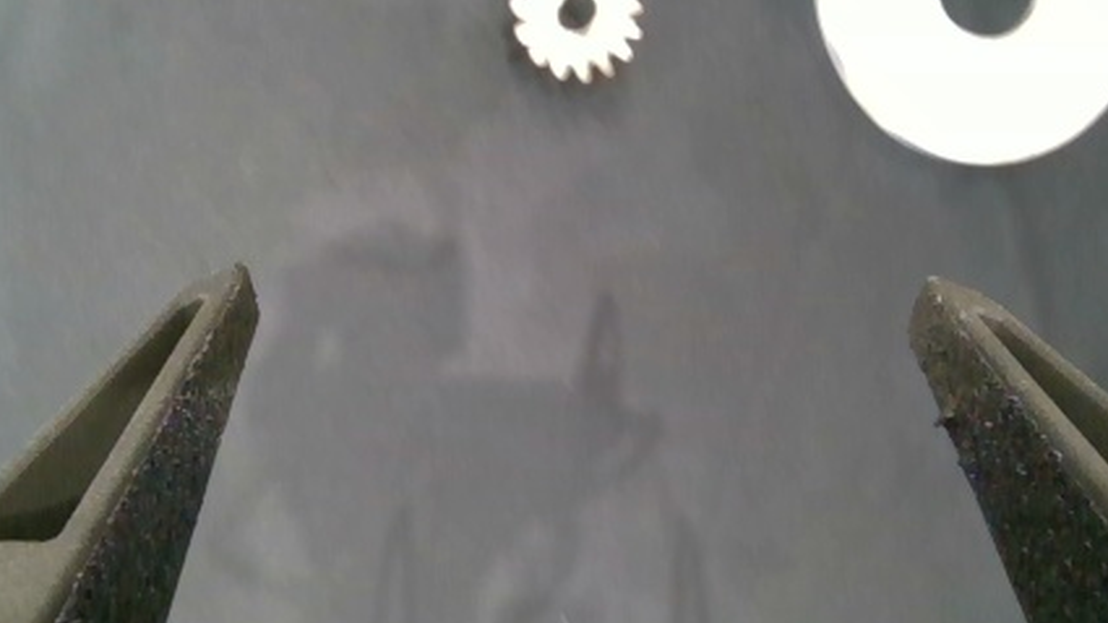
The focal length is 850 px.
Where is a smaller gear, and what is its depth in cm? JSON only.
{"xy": [574, 6], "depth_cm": 28.3}
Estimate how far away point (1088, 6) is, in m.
0.33
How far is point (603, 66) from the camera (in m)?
0.28
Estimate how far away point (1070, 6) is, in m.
0.33
